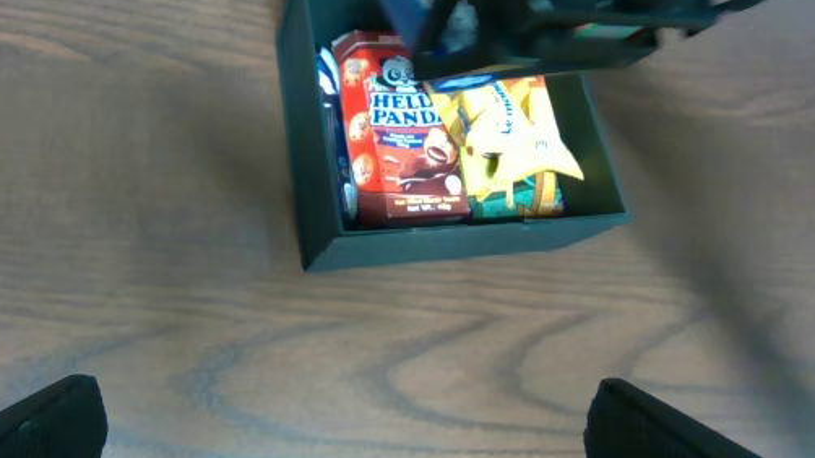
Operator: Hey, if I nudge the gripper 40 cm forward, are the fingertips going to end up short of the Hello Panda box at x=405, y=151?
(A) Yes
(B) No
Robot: (B)
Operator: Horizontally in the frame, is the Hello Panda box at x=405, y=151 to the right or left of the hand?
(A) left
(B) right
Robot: (B)
